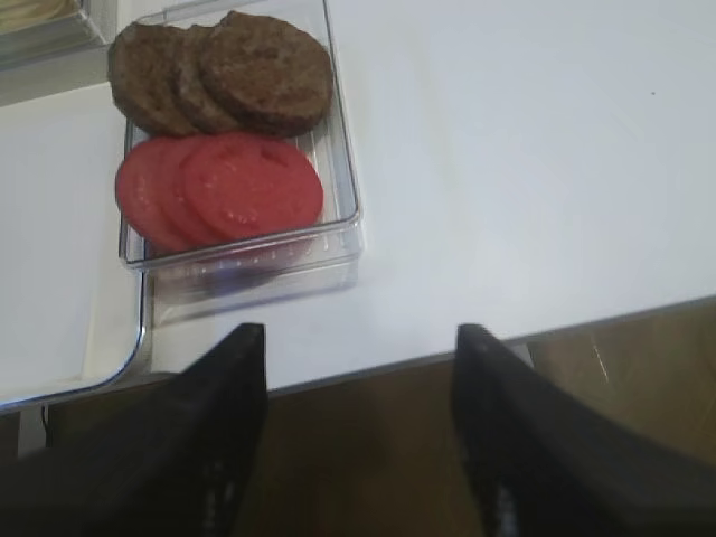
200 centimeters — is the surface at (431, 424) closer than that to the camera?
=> yes
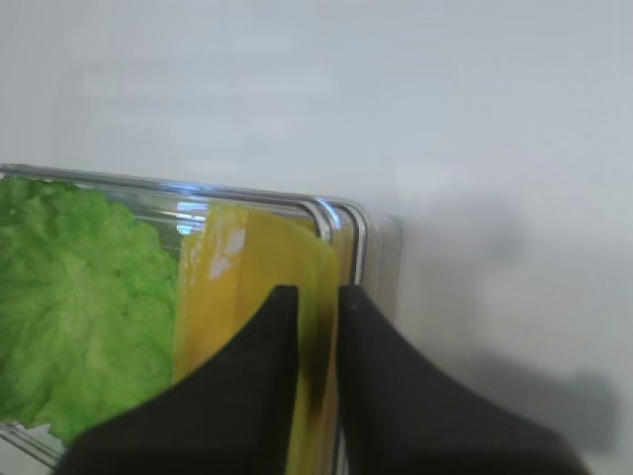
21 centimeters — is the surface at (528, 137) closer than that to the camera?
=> yes
